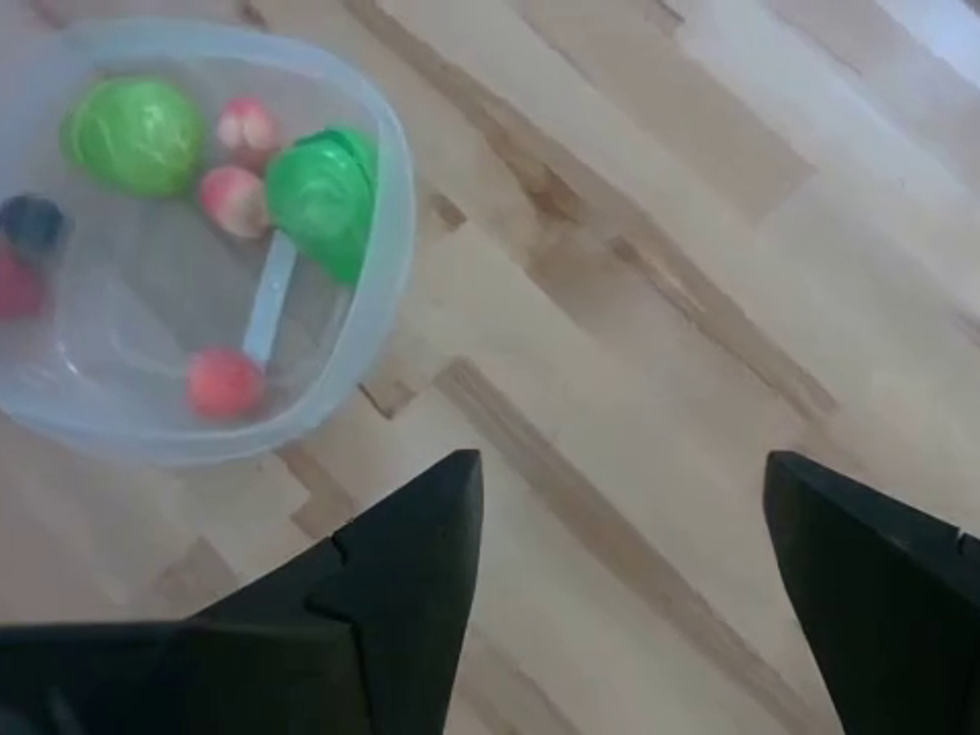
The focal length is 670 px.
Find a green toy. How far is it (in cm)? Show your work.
Position in the image: (135, 125)
Edge pixels: (112, 184), (164, 80)
Size in pixels = √((164 - 112)² + (184 - 80)²) = 116 px
Real size ≈ 4.8 cm
Distance from the camera = focal length · real size / size in pixels = 670 · 4.8 / 116 = 27.7 cm
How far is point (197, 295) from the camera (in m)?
0.30
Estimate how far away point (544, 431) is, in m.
0.29
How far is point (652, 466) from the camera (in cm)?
28.9
